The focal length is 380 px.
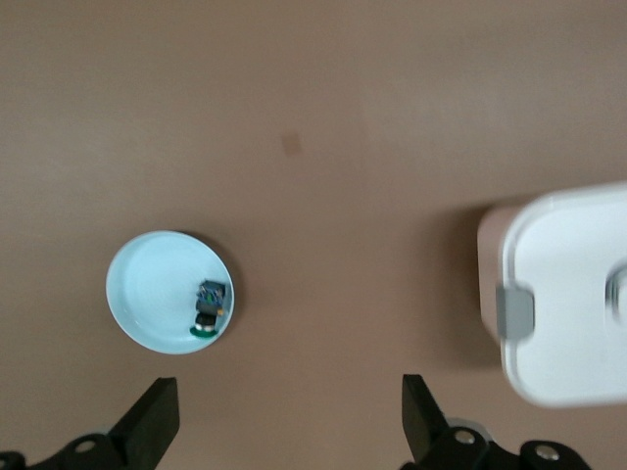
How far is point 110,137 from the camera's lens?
0.53 metres

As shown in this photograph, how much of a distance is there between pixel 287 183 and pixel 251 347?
10.03 inches

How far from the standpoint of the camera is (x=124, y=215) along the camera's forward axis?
546mm

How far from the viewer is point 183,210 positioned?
0.54 meters

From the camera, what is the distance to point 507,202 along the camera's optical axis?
0.53 meters

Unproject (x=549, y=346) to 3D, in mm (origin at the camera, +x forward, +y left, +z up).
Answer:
(405, -251, -115)

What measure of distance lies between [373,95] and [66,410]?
0.68m

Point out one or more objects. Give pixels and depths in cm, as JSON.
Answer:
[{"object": "light blue plate", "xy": [147, 288], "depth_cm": 56.3}]

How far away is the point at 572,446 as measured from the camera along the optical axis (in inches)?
23.70

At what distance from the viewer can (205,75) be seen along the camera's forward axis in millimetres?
508

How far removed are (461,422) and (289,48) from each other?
1.991 ft

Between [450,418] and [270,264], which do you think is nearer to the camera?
[270,264]

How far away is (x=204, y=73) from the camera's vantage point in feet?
1.66

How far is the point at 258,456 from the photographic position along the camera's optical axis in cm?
61.6

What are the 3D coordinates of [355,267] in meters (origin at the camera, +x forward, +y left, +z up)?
(0.554, -0.056, -0.041)

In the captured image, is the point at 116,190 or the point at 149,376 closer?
the point at 116,190

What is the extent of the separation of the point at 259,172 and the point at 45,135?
303 millimetres

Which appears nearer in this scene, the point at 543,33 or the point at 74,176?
the point at 543,33
